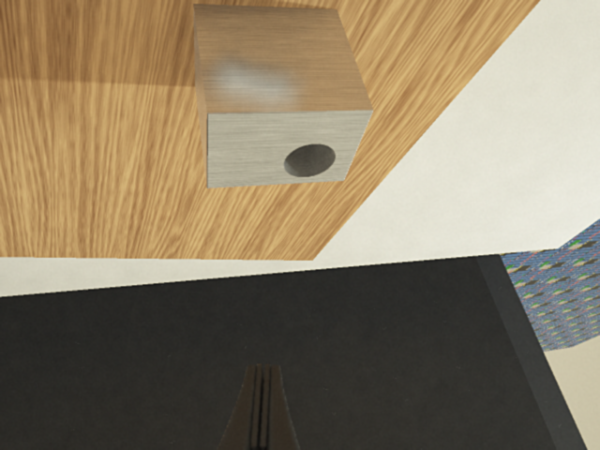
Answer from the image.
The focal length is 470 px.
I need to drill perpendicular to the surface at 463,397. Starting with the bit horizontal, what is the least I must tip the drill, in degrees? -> 0
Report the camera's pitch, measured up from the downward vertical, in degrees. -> 61
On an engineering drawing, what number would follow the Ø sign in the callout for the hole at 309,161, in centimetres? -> 3
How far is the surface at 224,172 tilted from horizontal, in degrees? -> 0
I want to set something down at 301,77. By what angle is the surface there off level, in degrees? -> 90
